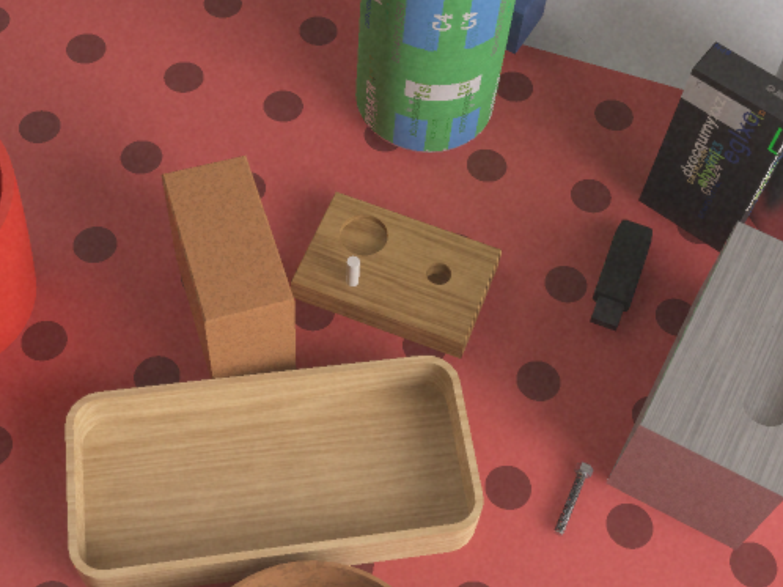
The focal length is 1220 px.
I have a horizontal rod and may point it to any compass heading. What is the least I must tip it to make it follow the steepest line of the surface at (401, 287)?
0 deg

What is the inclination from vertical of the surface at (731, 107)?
0 deg

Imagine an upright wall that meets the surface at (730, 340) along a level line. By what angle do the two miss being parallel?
90 deg

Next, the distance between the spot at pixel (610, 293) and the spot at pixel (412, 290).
8.7 centimeters

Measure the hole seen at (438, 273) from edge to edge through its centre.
1.1 centimeters

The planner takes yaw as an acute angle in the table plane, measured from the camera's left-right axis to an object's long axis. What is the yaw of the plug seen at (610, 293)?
69 deg

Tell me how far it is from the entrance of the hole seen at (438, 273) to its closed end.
0.9 centimeters

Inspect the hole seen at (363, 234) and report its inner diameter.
2.1 centimeters

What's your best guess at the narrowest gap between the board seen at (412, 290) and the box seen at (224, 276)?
0.9 centimeters

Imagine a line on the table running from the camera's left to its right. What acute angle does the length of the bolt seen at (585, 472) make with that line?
65 deg

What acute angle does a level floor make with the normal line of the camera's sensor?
60 deg

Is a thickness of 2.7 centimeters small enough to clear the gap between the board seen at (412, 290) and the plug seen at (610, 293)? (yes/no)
yes

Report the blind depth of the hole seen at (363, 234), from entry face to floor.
0.4 centimeters

